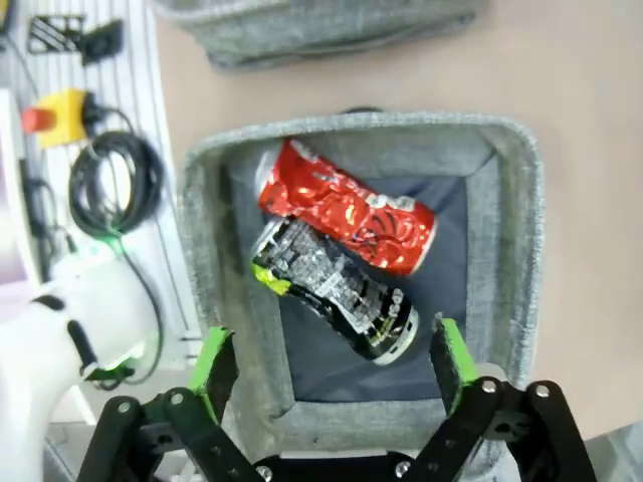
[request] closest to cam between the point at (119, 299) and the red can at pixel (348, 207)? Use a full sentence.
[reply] Of the point at (119, 299) and the red can at pixel (348, 207), the camera is closer to the red can at pixel (348, 207).
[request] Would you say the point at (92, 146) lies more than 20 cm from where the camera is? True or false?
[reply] True.
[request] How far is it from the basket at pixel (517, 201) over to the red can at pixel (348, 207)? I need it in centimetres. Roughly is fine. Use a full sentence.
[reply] The segment joining the basket at pixel (517, 201) and the red can at pixel (348, 207) has a length of 11 cm.
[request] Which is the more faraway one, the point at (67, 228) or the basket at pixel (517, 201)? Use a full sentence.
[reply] Seen from the camera, of the point at (67, 228) and the basket at pixel (517, 201) the further one is the point at (67, 228).
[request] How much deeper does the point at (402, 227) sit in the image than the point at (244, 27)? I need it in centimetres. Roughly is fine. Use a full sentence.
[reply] Seen from the camera, the point at (402, 227) lies further off than the point at (244, 27) by about 6 cm.
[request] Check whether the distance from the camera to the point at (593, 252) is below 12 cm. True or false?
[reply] False.
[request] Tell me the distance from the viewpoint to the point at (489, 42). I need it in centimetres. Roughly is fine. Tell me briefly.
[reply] The point at (489, 42) is at a depth of 24 cm.
